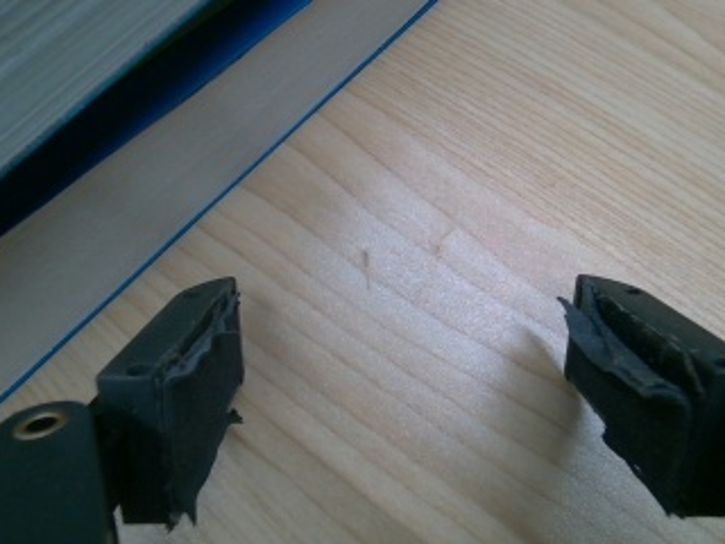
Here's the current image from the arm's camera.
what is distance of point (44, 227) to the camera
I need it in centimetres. 8.6 centimetres.
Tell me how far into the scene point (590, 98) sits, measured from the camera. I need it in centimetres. 14.1 centimetres.
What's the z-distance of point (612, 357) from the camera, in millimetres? 74 millimetres.
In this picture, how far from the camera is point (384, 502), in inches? 3.8 inches.
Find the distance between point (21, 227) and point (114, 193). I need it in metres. 0.018 metres.
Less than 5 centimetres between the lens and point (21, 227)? No.
